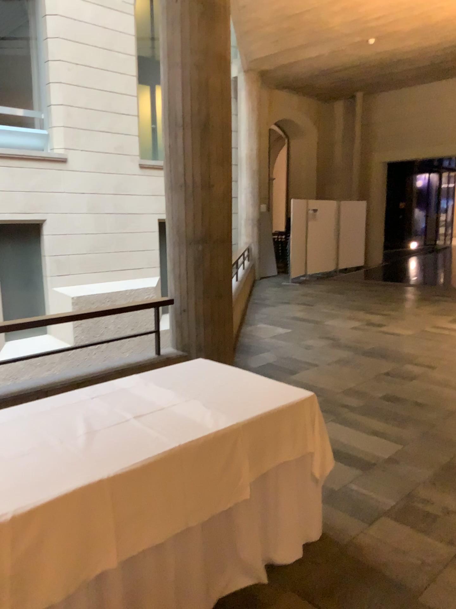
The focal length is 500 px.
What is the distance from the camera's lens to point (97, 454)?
1814 millimetres

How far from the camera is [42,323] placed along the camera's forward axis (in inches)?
127

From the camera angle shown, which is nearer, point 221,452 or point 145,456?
point 145,456

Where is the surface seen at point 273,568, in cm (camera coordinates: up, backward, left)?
(-123, -230, -21)

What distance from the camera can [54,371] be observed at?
3.39 m

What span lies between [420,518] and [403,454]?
29.3 inches

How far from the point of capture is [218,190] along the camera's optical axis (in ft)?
12.5

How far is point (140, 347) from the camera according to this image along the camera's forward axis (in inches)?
153

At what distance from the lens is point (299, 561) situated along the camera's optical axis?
235 cm

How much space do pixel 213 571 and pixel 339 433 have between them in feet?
6.22

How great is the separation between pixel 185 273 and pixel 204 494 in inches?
87.5

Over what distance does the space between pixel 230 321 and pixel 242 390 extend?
191 cm

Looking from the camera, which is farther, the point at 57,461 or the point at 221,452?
the point at 221,452

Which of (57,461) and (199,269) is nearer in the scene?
(57,461)

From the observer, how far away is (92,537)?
160 centimetres

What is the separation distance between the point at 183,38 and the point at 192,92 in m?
0.38

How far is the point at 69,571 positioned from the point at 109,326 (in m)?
2.24

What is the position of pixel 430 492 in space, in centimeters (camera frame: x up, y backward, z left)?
(-112, -289, -117)

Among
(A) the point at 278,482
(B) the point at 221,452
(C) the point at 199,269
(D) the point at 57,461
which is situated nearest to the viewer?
(D) the point at 57,461

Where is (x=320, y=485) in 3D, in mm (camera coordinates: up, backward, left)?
(-1056, -2840, -528)

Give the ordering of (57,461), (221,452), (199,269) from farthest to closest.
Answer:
(199,269), (221,452), (57,461)

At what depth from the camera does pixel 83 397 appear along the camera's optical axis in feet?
7.86

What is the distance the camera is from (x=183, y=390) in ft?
8.24
